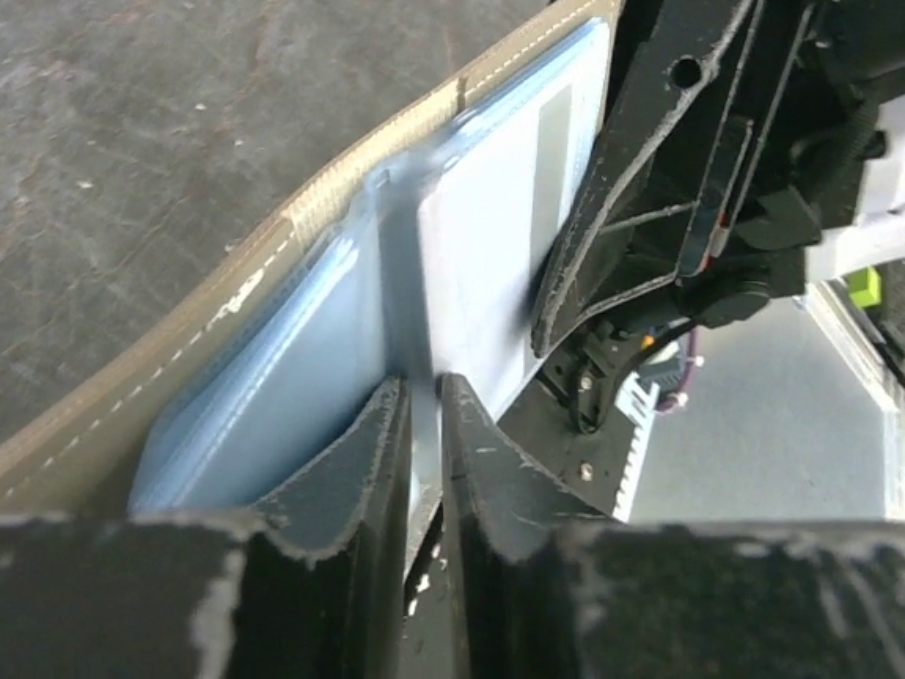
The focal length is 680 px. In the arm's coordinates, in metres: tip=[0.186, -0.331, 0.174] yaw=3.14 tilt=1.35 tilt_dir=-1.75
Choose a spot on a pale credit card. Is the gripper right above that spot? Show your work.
Pale credit card: at (492, 239)
Where the gripper would land: (178, 483)
Offset right in the image ≈ -0.004 m
Offset up in the image ≈ 0.022 m
Image right, in the arm's axes = (cos(yaw), sin(yaw)) = (cos(3.14), sin(3.14)) = (-1.000, 0.002)
Image up, in the arm's axes = (-sin(yaw), cos(yaw)) = (-0.002, -1.000)
Move = offset right · image right + offset up · image up = -0.004 · (-1.000, 0.002) + 0.022 · (-0.002, -1.000) = (0.004, -0.022) m
New position = tip + move = (0.186, -0.331) + (0.004, -0.022) = (0.190, -0.353) m
Length of the move = √(0.004² + (-0.022)²) = 0.022 m
Lined up (within 0.02 m)? 0.022 ≥ 0.02, so no
